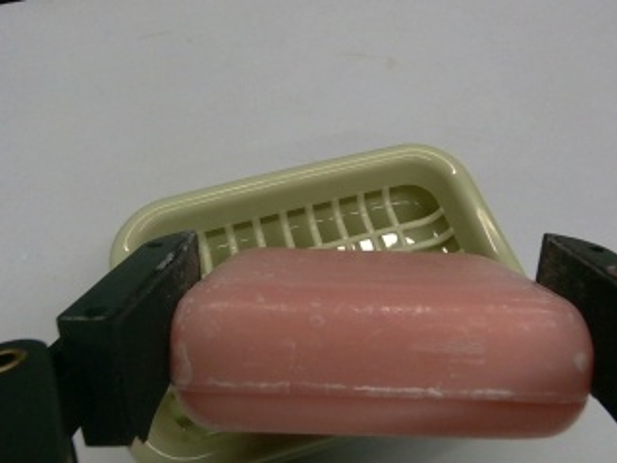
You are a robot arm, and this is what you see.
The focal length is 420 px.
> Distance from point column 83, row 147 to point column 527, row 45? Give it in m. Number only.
0.235
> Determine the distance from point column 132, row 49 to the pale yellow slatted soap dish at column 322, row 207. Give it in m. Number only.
0.152
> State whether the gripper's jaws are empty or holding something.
Holding something
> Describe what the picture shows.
A dark gripper holds a pink bar that looks like soap above a pale green slatted dish on a white surface.
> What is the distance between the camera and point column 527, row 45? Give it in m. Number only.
0.226
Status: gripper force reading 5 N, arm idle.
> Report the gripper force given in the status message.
5 N
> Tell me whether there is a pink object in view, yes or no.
Yes, there is a pink object in view.
